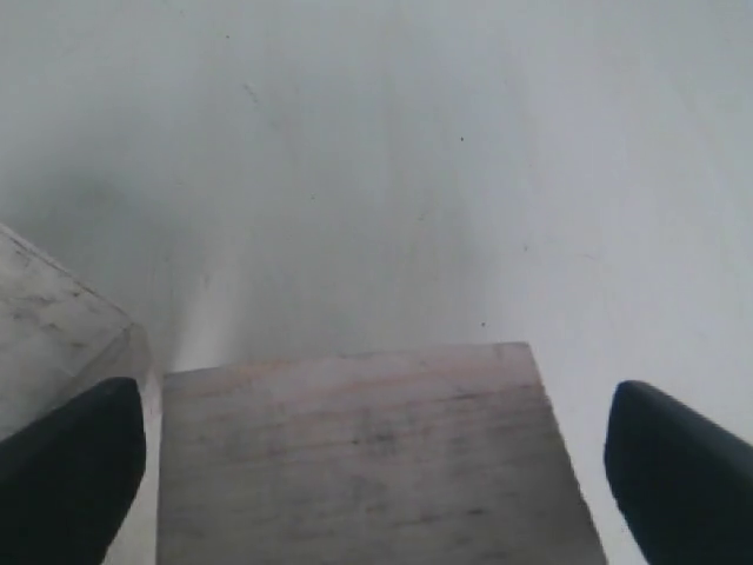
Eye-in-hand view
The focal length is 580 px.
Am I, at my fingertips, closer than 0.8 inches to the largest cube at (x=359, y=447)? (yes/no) Yes.
